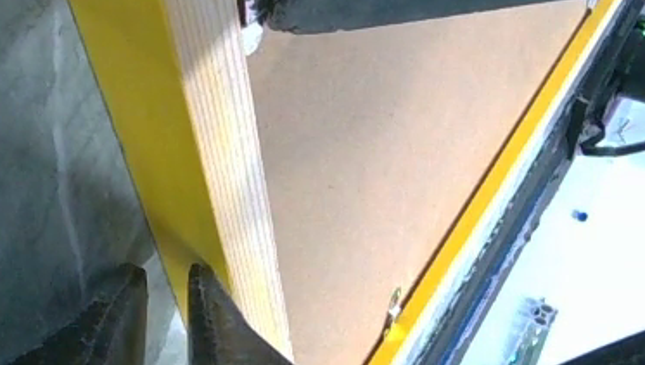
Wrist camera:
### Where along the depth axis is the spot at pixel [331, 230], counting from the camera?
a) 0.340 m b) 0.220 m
b

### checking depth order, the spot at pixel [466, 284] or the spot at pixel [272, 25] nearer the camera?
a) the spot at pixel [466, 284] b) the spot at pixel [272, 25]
b

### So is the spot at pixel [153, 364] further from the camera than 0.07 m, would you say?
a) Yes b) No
a

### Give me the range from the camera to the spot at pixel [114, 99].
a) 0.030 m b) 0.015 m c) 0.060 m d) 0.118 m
d

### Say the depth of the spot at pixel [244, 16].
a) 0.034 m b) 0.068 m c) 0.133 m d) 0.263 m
c

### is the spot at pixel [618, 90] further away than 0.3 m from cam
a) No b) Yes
b

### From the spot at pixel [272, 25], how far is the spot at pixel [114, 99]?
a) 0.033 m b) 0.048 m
a

